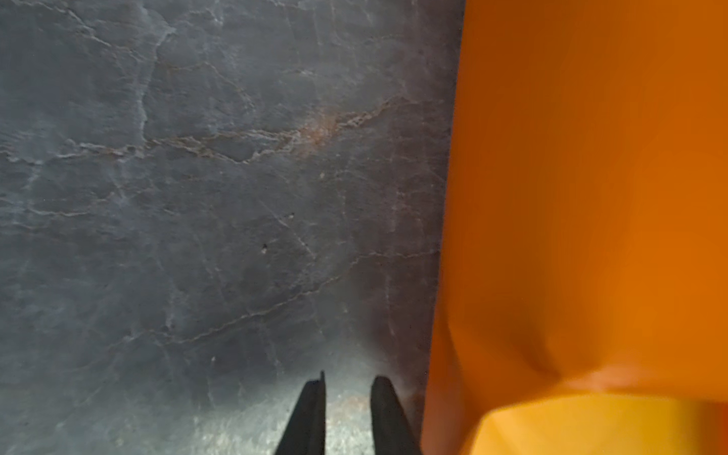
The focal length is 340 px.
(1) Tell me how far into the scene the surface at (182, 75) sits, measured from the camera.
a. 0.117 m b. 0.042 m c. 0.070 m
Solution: a
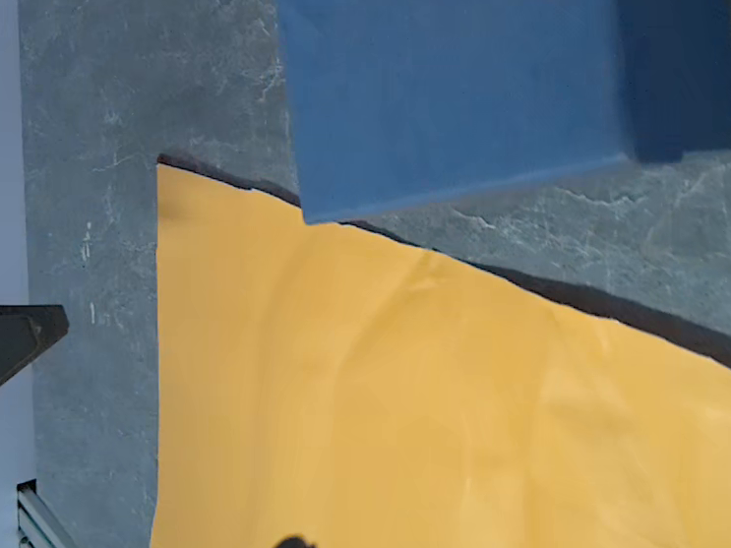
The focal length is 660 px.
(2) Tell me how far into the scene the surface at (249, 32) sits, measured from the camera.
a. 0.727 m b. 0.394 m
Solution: b
